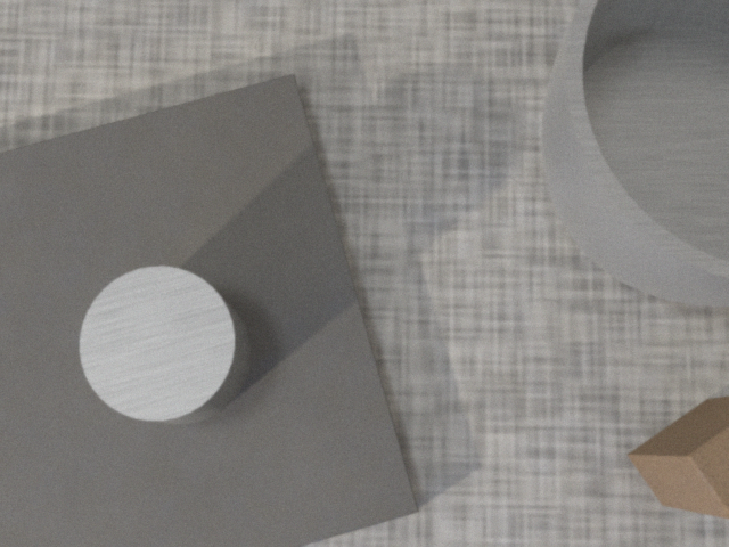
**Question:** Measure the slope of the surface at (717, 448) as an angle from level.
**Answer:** 1°

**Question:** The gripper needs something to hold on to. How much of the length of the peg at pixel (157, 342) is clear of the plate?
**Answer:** 1.7 inches

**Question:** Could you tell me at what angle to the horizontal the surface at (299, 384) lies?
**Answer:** 0°

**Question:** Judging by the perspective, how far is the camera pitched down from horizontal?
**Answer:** 80°

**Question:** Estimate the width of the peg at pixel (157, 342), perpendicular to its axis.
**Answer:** 1.8 inches

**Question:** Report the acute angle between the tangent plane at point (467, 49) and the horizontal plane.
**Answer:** 0°

